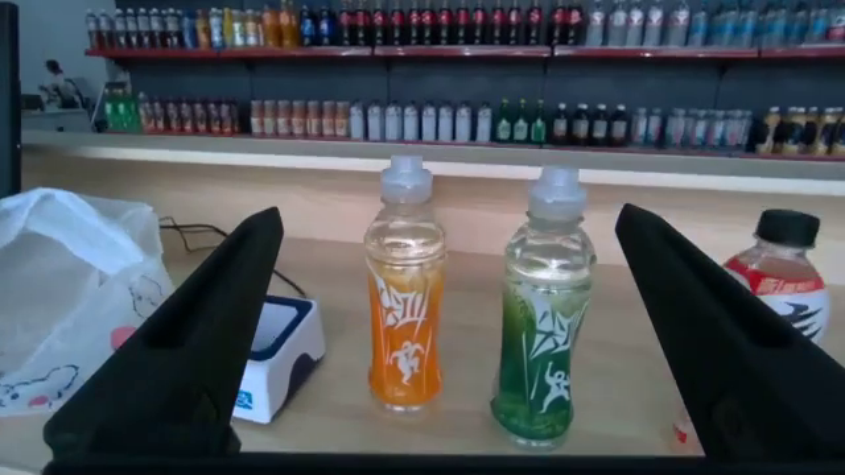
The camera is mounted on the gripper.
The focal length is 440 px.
How wide is the orange bottle from the gripper's point of view?

It measures about 0.058 meters.

Please report the distance between the lens and the orange bottle.

0.337 meters.

